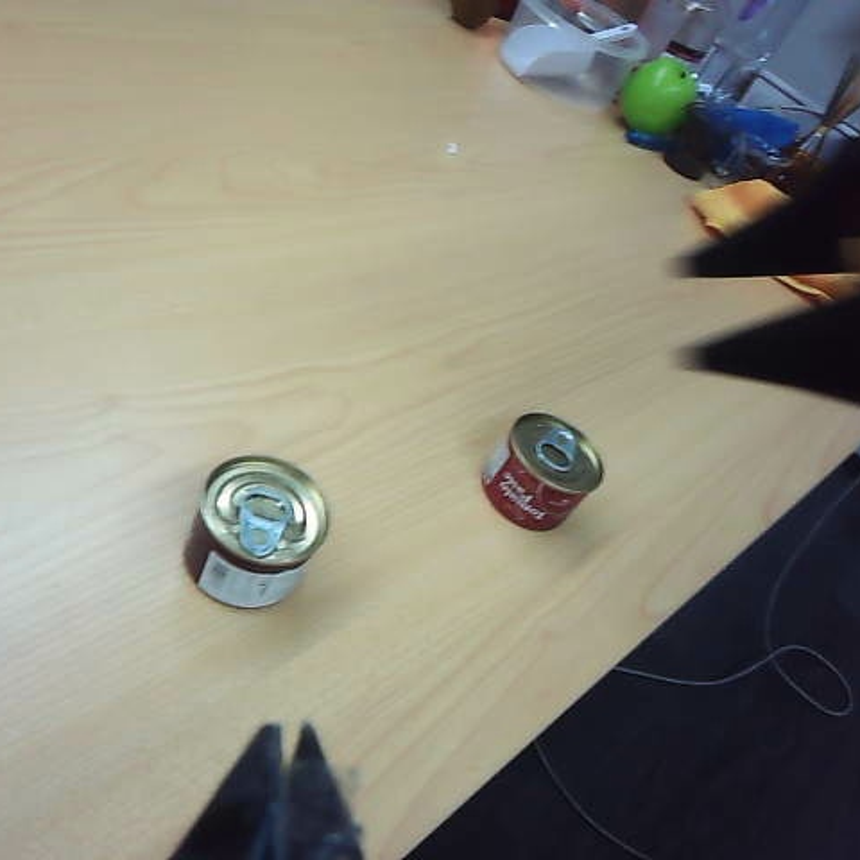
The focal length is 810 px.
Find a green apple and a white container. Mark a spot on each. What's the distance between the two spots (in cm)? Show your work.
Green apple: at (660, 88), depth ≈ 92.0 cm
White container: at (549, 40), depth ≈ 91.8 cm
Offset in the image plane ≈ 13.6 cm
Depth offset = 92.0 - 91.8 = 0.2 cm
Straight-line distance = √(offset in the image plane² + depth offset²) = √(13.6² + 0.2²) = 13.6 cm
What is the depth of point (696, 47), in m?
1.010
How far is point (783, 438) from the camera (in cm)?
61.2
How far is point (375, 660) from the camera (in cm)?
35.2
